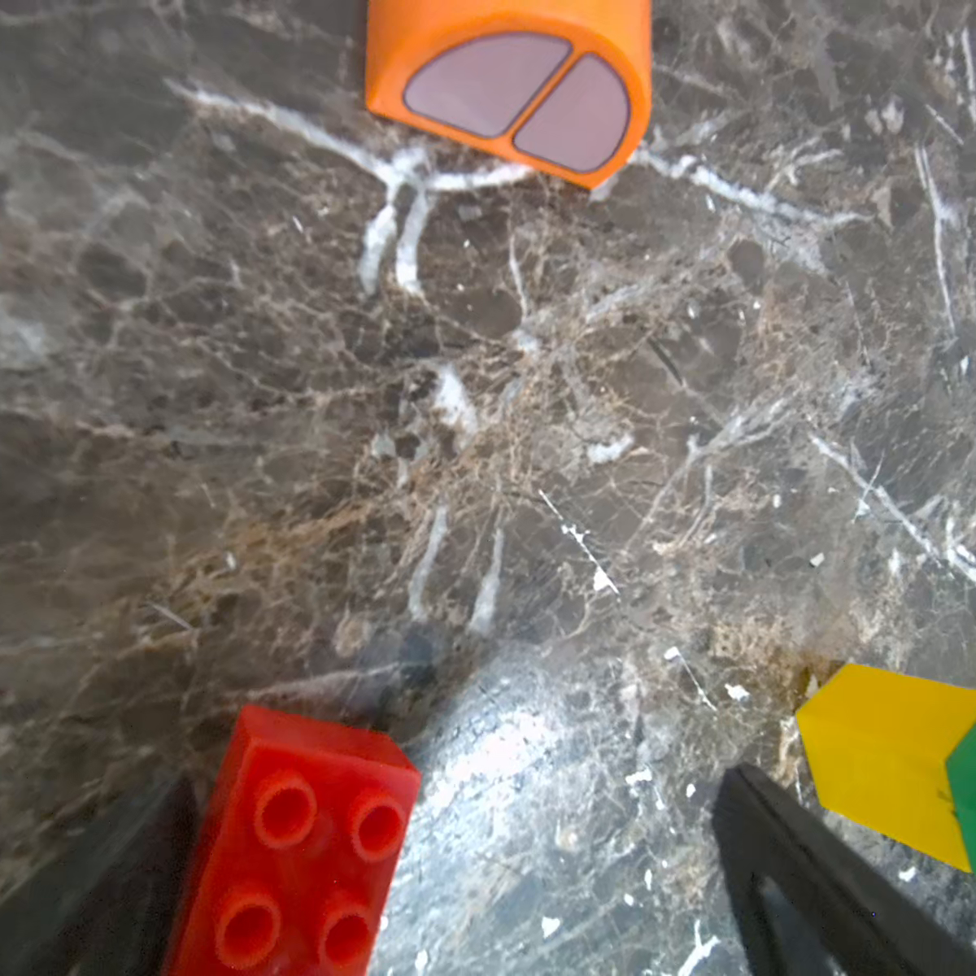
Question: which way to nudge the arm for the small red brick at (301, 844), left or right
Reply in plain English.
Answer: Relative to the gripper, the small red brick at (301, 844) is on the left.

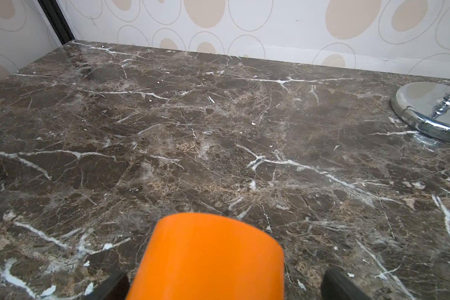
Question: which way to nudge the arm for the chrome hook stand at (443, 115), left or right
Reply in plain English.
Answer: Relative to the gripper, the chrome hook stand at (443, 115) is on the right.

